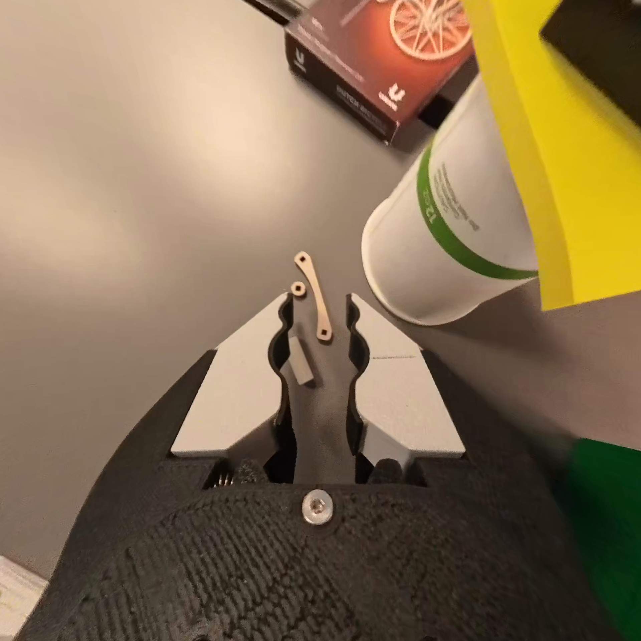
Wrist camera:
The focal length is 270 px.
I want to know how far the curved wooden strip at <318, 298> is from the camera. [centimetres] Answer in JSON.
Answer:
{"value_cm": 16}
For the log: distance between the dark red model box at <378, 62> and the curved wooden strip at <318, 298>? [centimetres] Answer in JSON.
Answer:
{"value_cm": 15}
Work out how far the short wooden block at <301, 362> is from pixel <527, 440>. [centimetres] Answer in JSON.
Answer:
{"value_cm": 14}
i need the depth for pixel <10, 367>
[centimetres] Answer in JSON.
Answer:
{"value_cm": 16}
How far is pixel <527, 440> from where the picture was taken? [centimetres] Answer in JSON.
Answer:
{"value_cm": 16}
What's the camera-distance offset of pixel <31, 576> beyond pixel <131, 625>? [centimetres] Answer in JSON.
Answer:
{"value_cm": 11}
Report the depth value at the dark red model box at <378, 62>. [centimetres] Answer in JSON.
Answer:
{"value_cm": 17}
